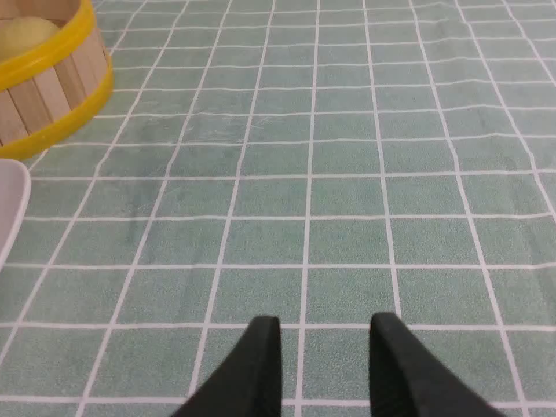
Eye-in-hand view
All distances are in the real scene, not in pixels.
Please compute the straight-line distance between pixel [218, 217] and pixel [464, 362]. Answer: The distance is about 16.5 centimeters.
depth of pixel [464, 362] Answer: I'd estimate 23.3 centimeters.
Depth reading at pixel [218, 217]? Answer: That's 32.5 centimeters.
How far into the scene is pixel [435, 76], counting from the camera? Answer: It's 42.9 centimeters away.
